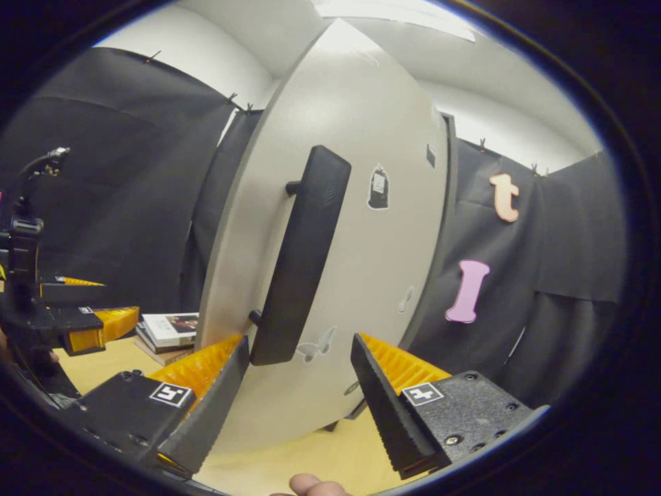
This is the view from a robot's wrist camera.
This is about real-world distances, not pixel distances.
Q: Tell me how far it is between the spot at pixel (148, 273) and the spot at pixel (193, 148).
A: 627 millimetres
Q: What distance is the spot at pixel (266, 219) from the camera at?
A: 136 millimetres
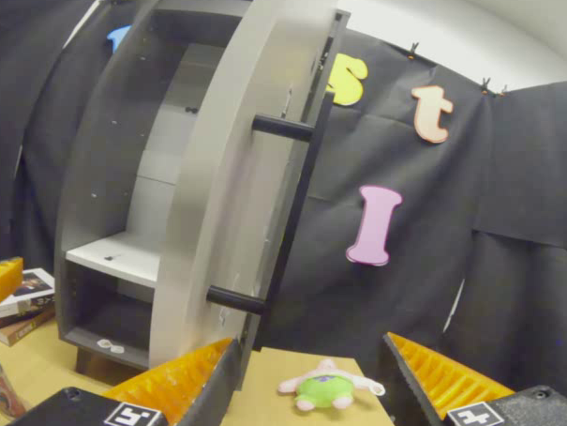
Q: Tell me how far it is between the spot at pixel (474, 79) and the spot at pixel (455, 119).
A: 296 millimetres
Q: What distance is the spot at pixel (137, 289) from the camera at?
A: 646 millimetres
